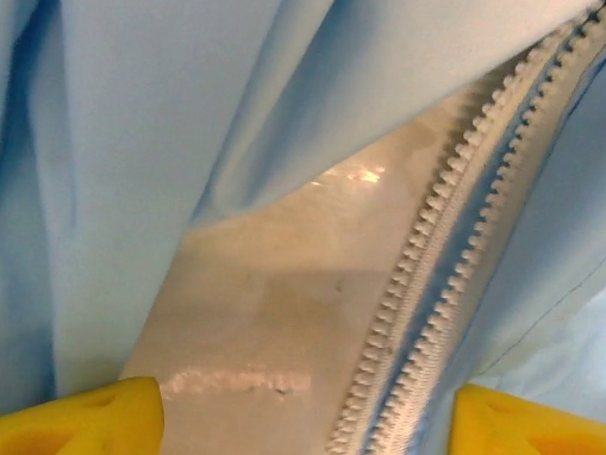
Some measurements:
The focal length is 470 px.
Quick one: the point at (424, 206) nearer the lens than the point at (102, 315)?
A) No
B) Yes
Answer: A) No
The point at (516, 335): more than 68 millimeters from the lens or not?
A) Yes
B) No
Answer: A) Yes
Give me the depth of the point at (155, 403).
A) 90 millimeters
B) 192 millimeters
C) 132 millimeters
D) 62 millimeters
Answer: A) 90 millimeters
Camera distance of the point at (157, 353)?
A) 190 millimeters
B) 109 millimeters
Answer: B) 109 millimeters
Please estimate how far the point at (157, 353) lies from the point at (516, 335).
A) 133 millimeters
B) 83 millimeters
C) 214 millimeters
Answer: B) 83 millimeters
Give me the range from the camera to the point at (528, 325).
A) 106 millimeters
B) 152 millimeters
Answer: A) 106 millimeters
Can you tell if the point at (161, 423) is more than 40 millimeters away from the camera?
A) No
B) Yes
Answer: B) Yes
